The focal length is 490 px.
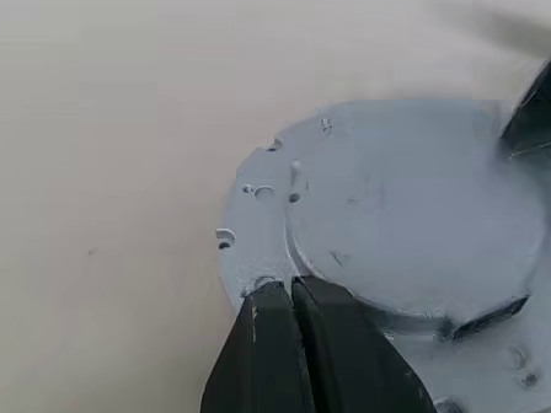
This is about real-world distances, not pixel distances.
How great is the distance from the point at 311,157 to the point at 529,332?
63 millimetres

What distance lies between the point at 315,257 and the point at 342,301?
0.98 inches

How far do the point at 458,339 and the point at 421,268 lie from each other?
1.6 cm

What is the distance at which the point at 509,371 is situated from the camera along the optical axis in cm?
9.5

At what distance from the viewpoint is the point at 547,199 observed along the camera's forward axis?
0.391 feet

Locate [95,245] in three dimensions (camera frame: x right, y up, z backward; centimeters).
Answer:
(-5.3, -1.1, -13.9)

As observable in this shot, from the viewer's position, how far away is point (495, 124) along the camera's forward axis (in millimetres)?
132

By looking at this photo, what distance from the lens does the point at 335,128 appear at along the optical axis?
0.14 meters

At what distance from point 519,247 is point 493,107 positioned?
45 millimetres

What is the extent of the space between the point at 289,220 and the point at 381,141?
0.04m

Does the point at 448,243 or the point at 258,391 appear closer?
the point at 258,391

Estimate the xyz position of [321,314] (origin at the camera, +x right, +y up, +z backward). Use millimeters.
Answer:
(7, -18, -79)

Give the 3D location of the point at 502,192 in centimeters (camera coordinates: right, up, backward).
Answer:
(5.4, 0.3, -12.0)

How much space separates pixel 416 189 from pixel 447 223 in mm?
11

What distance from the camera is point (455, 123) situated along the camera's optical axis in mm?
133

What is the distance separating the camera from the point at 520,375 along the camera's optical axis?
95 mm

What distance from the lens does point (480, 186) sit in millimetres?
121

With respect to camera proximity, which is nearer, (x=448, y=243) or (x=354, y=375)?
(x=354, y=375)

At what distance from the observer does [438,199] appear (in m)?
0.12

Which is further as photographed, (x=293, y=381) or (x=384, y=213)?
(x=384, y=213)

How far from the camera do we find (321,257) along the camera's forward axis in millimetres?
108
